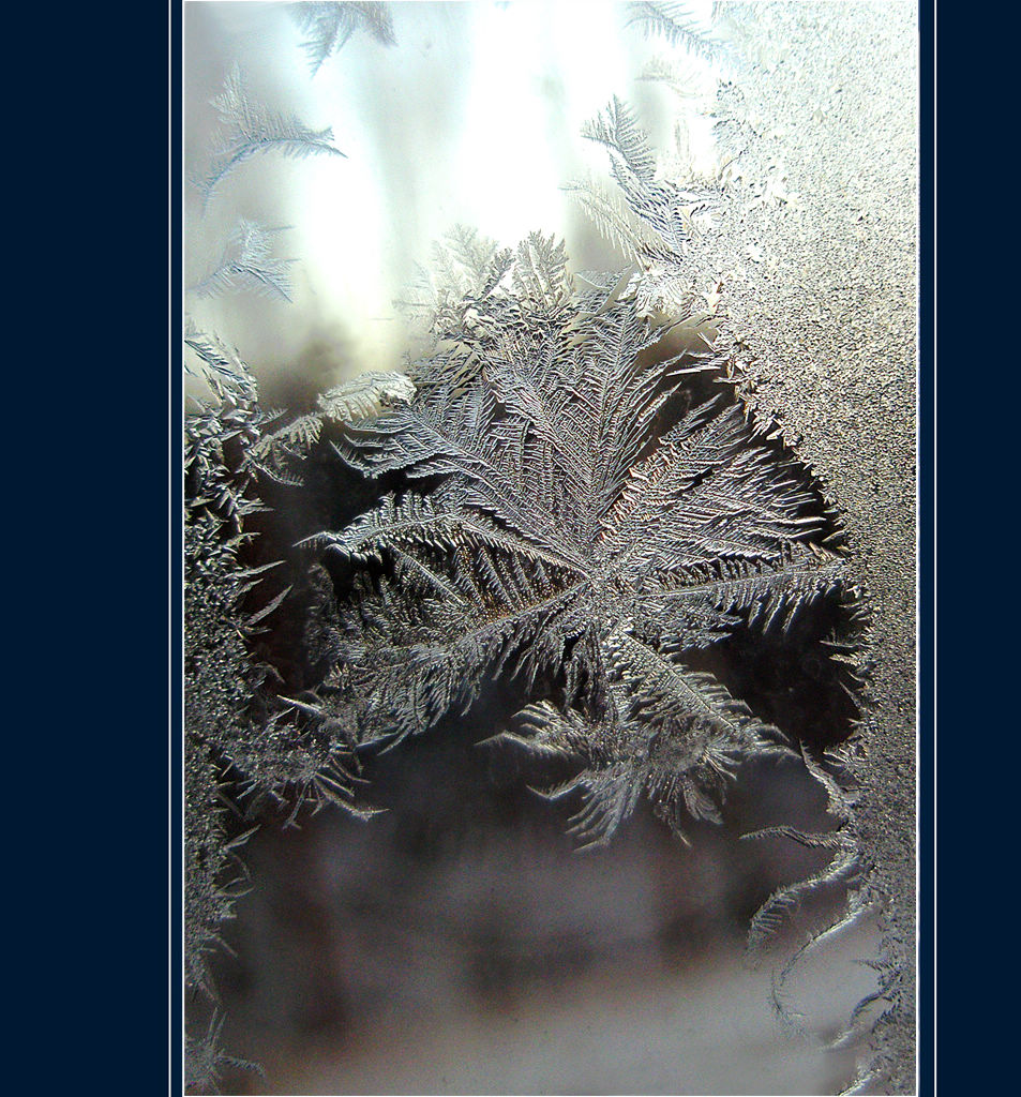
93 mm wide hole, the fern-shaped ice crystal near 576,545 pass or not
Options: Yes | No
Yes
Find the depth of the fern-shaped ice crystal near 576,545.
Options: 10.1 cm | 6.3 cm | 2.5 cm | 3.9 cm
10.1 cm
